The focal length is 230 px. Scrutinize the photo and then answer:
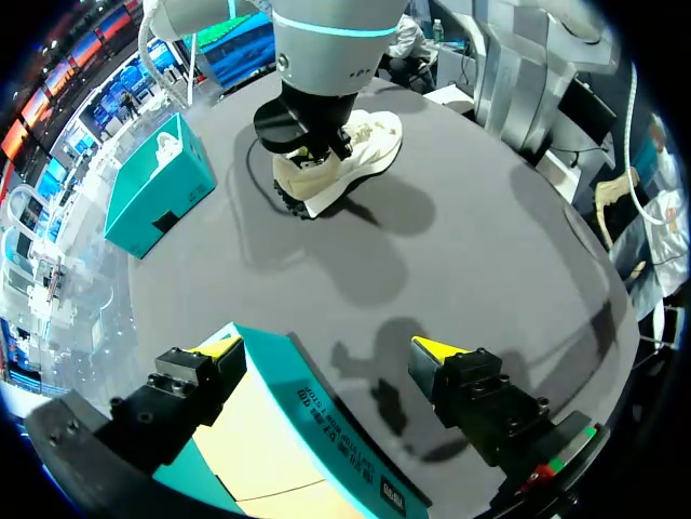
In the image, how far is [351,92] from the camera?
0.544ft

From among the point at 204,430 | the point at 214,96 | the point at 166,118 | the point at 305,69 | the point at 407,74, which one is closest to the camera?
the point at 305,69

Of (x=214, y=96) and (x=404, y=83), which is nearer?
(x=404, y=83)

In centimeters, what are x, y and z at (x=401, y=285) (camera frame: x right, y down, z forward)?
(9.0, 3.8, 31.7)

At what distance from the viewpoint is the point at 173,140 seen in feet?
1.54

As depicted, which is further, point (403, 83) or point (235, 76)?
point (235, 76)

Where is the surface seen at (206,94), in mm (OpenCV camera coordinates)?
(-2646, -3303, 3129)

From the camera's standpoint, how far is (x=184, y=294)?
37.8 cm

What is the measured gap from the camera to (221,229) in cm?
42.0

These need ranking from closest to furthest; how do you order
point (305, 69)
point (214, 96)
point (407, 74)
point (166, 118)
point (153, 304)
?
point (305, 69)
point (153, 304)
point (407, 74)
point (214, 96)
point (166, 118)

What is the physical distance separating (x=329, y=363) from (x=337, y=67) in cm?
33.3

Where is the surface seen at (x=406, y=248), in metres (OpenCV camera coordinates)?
(0.104, -0.017, 0.337)

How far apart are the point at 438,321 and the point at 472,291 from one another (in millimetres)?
70

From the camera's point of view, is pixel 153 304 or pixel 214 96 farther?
pixel 214 96

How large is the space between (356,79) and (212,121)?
2.649 feet

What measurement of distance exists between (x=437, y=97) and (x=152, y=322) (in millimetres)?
1352

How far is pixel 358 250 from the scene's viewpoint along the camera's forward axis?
1.147ft

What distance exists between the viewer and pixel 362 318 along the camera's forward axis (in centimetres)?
30.9

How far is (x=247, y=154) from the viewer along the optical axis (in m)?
0.51

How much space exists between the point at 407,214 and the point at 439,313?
6.51 inches

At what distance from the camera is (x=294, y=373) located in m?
0.23

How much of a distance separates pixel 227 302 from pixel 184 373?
0.33 m

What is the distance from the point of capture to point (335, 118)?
0.746 ft
